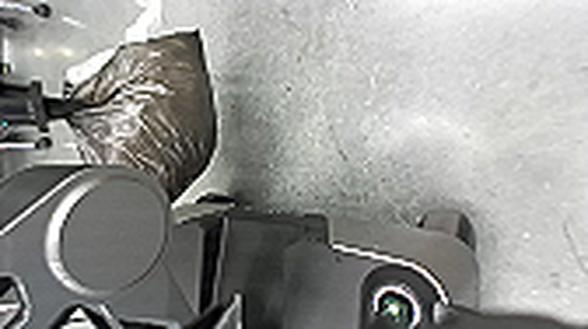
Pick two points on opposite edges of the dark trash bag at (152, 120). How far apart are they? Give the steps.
Real span ≈ 24.3 cm
Opposite edges: (78, 137), (211, 108)
Span in the image = √((211 − 78)² + (137 − 108)²) = 136 px
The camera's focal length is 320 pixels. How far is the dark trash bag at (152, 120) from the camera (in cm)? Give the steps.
Distance from the camera = focal length × real span ÷ span in the image = 320 × 24.3 ÷ 136 = 57.2 cm
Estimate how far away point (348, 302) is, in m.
0.42
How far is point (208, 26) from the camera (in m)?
0.94
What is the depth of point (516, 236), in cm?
53.7
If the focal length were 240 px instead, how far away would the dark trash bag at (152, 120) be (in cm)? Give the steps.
Distance from the camera = focal length × real span ÷ span in the image = 240 × 24.3 ÷ 136 = 42.9 cm
